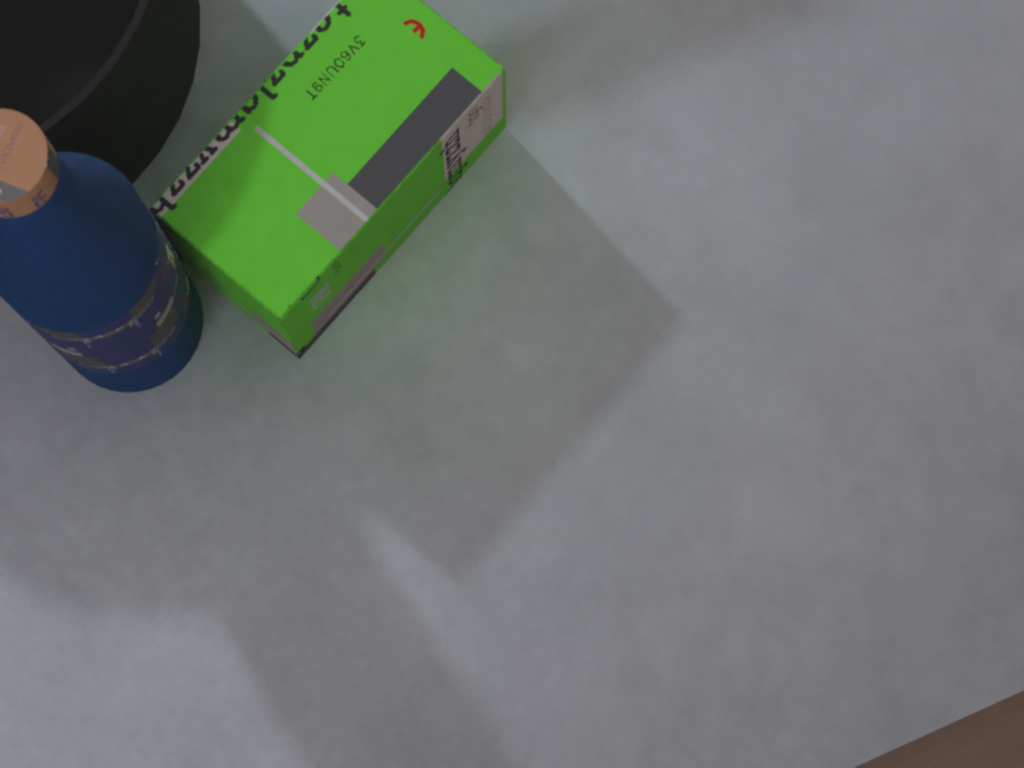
For this image, determine the depth of the box at pixel (334, 163).
a) 0.814 metres
b) 0.431 metres
Answer: a)
Range to the bottle at pixel (91, 264)?
a) 0.319 metres
b) 0.479 metres
c) 0.719 metres
Answer: c)
Give the depth of the point at (228, 539) relative to the camera.
a) 0.442 metres
b) 0.227 metres
c) 0.862 metres
Answer: c)
How far away does the point at (795, 413) sit from the point where this was shot?
a) 1.502 metres
b) 2.588 metres
c) 0.872 metres
Answer: c)
